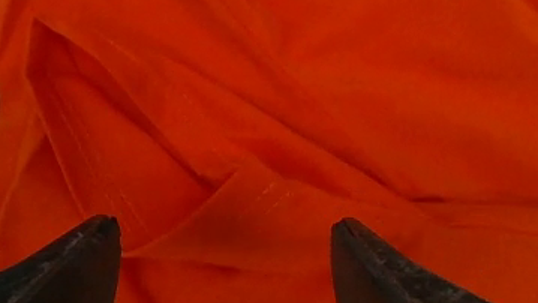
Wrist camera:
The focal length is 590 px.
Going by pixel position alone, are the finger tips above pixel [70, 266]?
yes
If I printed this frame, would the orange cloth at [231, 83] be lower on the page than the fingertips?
no
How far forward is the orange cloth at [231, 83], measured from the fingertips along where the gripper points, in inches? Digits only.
4.1
